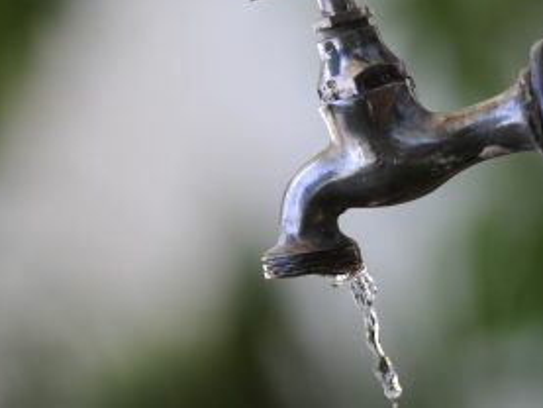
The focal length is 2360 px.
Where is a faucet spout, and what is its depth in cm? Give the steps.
Pixel: (387, 165)
Opposite edges: (263, 257), (526, 83)
Size in the image = sqrt((526 - 263)^2 + (257 - 83)^2) = 315 px
Physical size ≈ 8.0 cm
Depth = focal length * physical size / size in the image = 2360 * 8.0 / 315 = 59.9 cm
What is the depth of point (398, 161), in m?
0.603
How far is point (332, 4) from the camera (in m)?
0.600
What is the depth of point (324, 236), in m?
0.616
